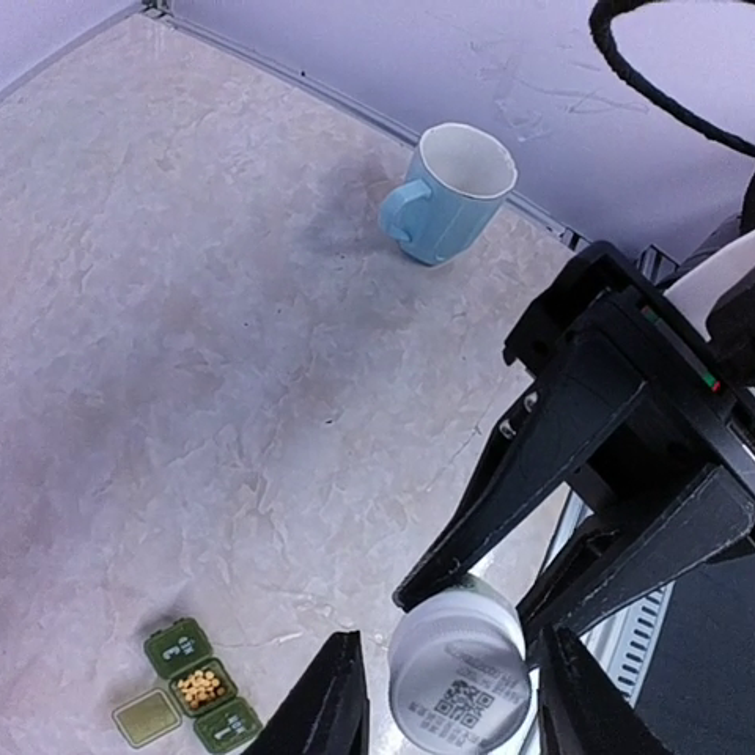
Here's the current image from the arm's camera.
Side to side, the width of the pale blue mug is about 7.6 cm.
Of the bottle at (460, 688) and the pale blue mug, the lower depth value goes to the bottle.
